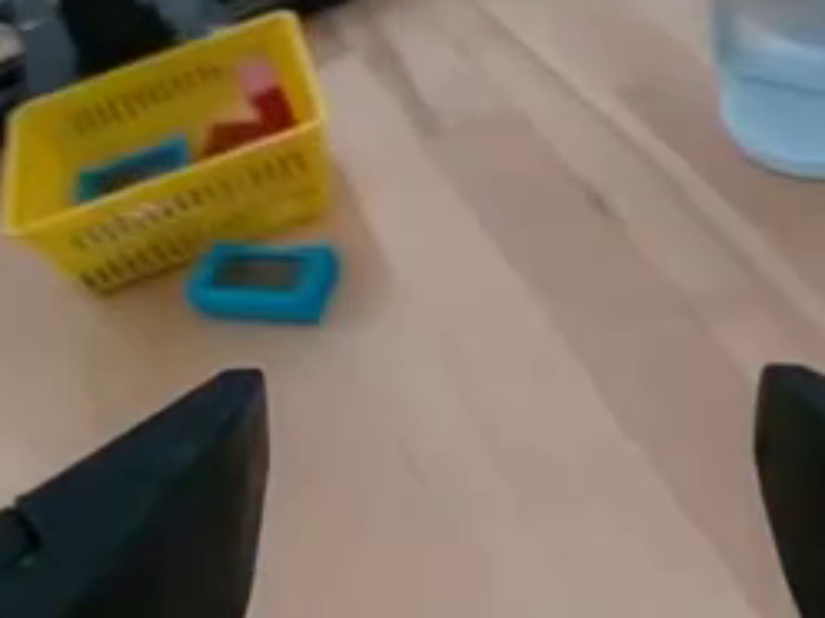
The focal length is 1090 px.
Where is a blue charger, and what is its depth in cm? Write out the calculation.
Pixel: (261, 284)
Edges: (191, 280), (334, 286)
Size in the image = √((334 - 191)² + (286 - 280)²) = 143 px
True size ≈ 6.6 cm
Distance from the camera = focal length · true size / size in the image = 1090 · 6.6 / 143 = 50.3 cm
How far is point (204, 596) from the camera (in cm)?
8.5
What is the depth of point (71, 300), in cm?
51.9
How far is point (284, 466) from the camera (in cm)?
41.3
